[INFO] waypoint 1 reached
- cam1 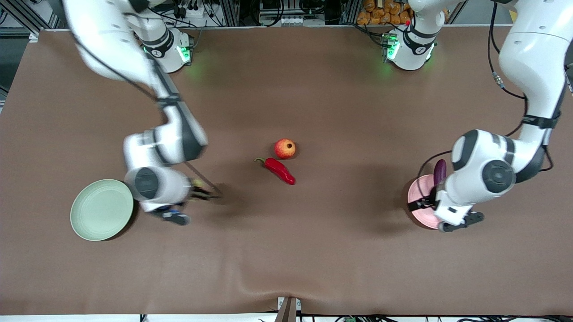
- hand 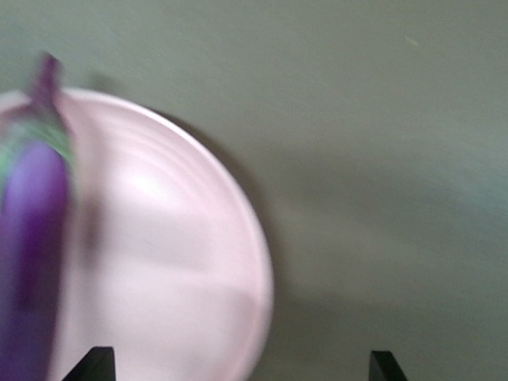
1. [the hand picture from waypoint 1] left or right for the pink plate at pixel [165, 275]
My answer: left.
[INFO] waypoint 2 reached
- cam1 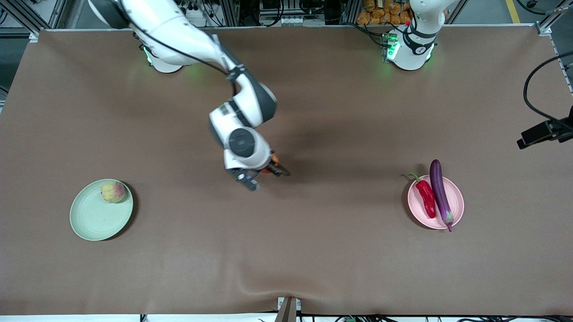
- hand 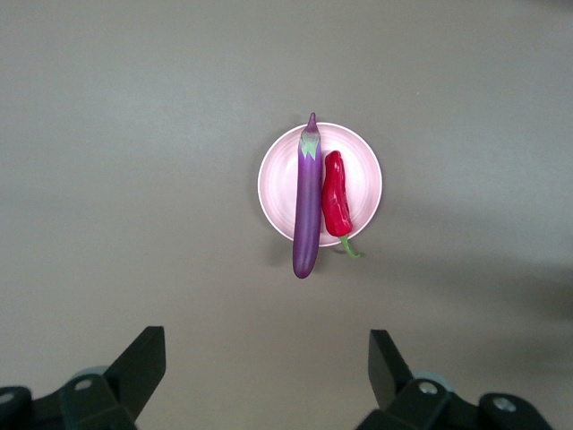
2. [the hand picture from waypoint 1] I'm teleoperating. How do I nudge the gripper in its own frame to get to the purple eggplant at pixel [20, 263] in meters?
0.101 m to the left, 0.037 m up and 0.030 m forward to reach the purple eggplant at pixel [20, 263].
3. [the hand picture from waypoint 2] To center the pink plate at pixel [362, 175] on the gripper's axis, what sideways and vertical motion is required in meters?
0.130 m to the right and 0.096 m up should do it.
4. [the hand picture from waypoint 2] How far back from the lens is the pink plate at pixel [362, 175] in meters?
Roughly 0.567 m from the viewpoint.
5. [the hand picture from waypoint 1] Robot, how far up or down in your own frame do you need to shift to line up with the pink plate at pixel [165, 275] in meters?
0.019 m up in the tool frame.
